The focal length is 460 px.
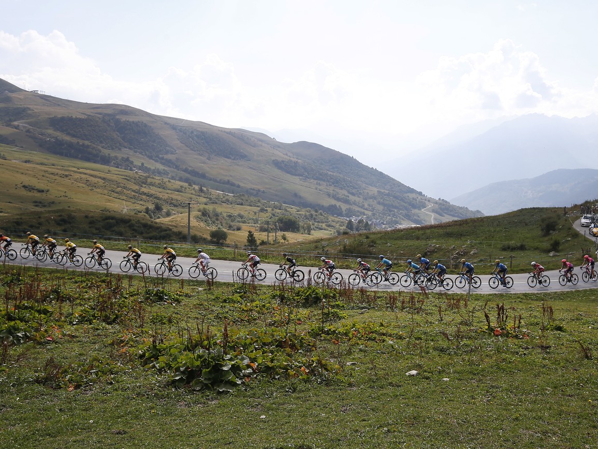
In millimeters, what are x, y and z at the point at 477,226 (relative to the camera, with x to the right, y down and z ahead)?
(21922, 213, 56759)

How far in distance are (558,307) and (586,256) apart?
12178mm

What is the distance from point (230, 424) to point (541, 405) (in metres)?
5.41

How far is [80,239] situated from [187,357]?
1308 inches

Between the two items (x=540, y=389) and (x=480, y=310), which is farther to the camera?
(x=480, y=310)

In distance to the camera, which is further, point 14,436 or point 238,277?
point 238,277

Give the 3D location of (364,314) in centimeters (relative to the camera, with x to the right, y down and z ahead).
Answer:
(235, 324, 1657)

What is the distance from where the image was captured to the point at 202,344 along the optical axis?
10.3 metres

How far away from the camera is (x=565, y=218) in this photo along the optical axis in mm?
60471

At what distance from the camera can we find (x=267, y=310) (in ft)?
53.5

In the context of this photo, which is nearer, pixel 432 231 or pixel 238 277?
pixel 238 277

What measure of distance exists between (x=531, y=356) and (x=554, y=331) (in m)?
3.08

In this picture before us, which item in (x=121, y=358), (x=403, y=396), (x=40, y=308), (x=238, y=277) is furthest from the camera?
(x=238, y=277)

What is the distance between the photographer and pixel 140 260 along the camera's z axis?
29.1 metres

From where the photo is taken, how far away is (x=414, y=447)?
670 centimetres

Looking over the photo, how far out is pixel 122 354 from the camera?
1080 centimetres

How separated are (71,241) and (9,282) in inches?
743

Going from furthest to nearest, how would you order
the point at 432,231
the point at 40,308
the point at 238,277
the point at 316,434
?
the point at 432,231 → the point at 238,277 → the point at 40,308 → the point at 316,434

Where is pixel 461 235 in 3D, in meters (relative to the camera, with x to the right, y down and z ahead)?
(18.47, 1.26, 52.56)

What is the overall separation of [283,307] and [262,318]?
6.57 ft

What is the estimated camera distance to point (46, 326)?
41.9ft

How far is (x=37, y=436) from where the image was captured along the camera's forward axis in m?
7.33

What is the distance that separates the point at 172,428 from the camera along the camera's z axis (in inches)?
297
